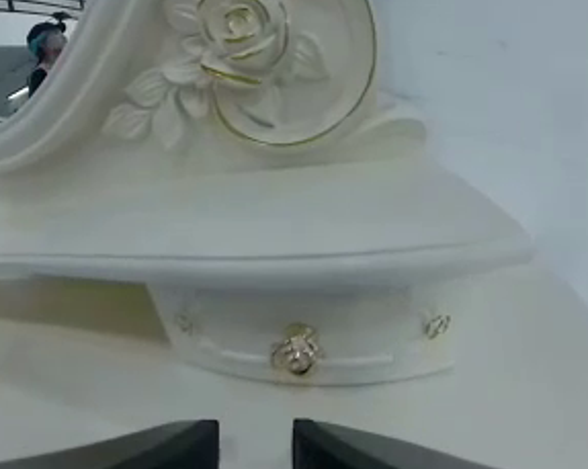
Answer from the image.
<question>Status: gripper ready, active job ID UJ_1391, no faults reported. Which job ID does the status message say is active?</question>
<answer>UJ_1391</answer>
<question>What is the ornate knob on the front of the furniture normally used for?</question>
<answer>It is normally used for pulling the drawer open.</answer>
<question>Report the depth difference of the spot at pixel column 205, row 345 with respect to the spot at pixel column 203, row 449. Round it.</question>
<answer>around 0.09 m</answer>
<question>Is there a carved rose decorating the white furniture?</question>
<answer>Yes, a carved rose with leaves decorates it.</answer>
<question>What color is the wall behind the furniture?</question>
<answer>White</answer>
